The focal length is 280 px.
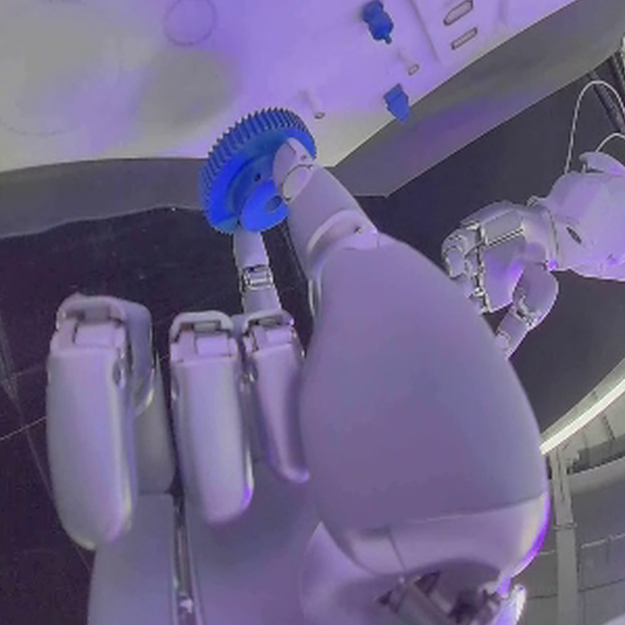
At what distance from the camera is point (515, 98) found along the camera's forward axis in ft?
1.187

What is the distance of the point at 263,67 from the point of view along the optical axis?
5.41 inches

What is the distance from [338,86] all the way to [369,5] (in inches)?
2.77

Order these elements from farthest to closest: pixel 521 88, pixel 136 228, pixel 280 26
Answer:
1. pixel 136 228
2. pixel 521 88
3. pixel 280 26

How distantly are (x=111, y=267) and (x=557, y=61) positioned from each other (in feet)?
3.076

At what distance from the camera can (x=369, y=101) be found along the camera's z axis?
22.5cm

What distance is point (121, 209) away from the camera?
0.197 meters

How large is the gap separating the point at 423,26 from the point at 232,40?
13.0 cm

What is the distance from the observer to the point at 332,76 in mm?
171

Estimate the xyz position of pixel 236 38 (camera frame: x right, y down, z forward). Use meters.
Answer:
(-0.040, -0.108, 0.110)

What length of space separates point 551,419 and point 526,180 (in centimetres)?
90.7

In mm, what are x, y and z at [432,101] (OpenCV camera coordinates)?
(141, -199, 274)

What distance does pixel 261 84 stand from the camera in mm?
150

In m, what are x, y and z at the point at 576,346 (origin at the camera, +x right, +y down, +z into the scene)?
(1.084, 0.141, 0.845)

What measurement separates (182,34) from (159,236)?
2.129 feet

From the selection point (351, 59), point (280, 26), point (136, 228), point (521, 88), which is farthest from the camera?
point (136, 228)

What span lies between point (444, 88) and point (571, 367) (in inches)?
47.21

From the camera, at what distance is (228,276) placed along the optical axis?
2.528ft

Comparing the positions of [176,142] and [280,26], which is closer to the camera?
[280,26]

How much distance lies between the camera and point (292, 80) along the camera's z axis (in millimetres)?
159

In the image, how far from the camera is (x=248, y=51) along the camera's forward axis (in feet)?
0.397

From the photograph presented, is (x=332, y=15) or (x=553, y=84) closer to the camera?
(x=332, y=15)

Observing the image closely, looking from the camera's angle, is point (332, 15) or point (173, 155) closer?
point (332, 15)
